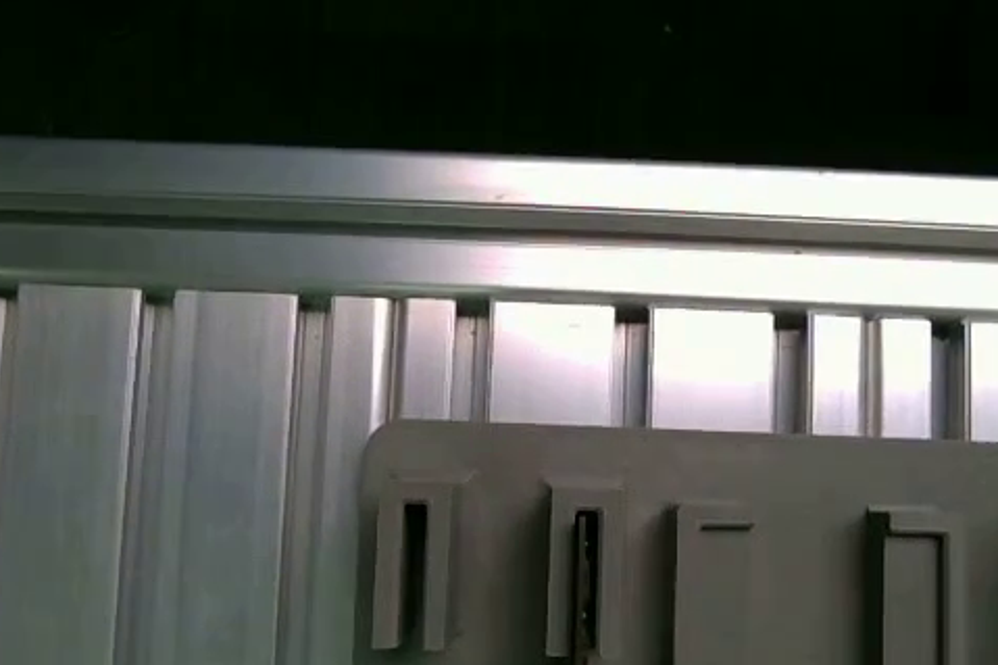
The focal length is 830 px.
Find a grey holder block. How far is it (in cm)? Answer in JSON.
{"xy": [917, 576], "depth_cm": 18.6}
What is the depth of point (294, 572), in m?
0.199
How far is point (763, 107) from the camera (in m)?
0.915
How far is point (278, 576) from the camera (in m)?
0.199
